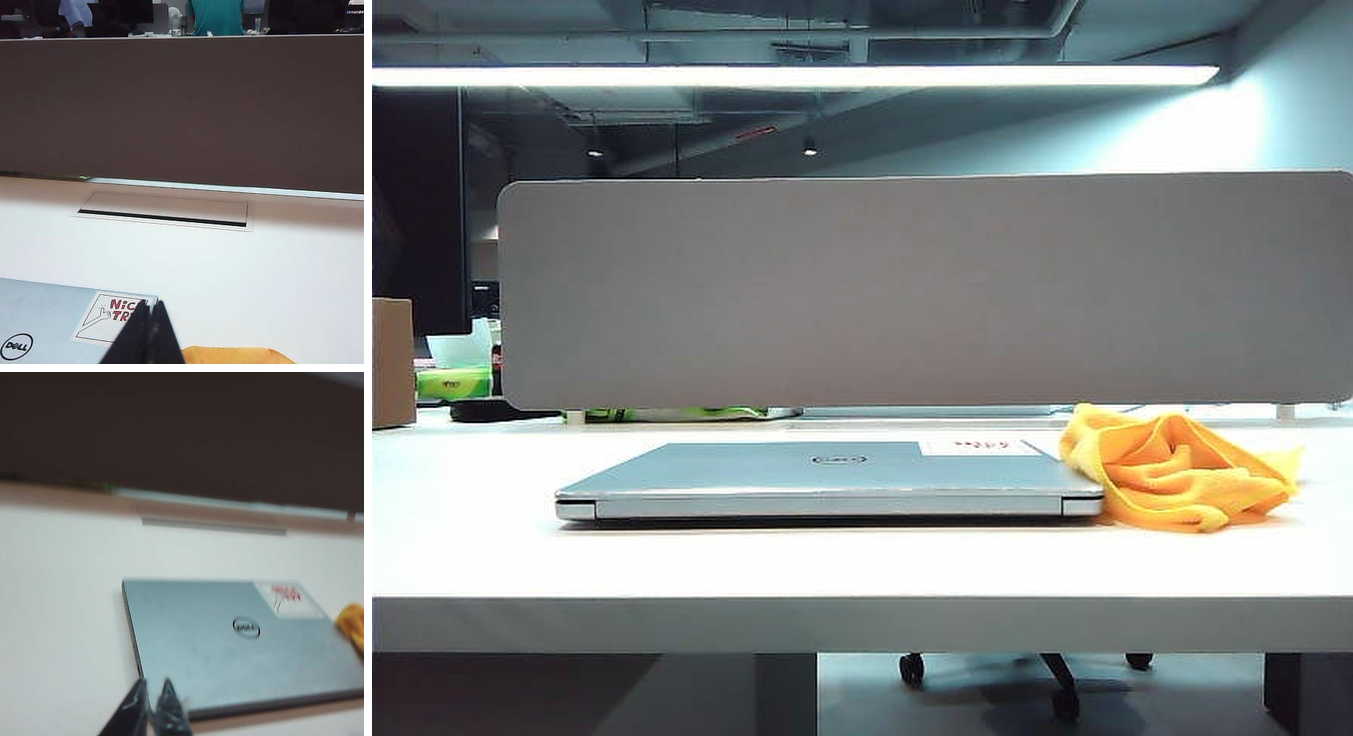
Camera-wise, the sticker located at [107, 315] or pixel [338, 133], which is closer?
the sticker located at [107, 315]
please estimate depth for pixel [168, 290]
21.9in
Seen from the camera, which is farther off, pixel [291, 131] or pixel [149, 330]?
pixel [291, 131]
farther from camera: pixel [26, 185] or pixel [326, 85]?
pixel [26, 185]
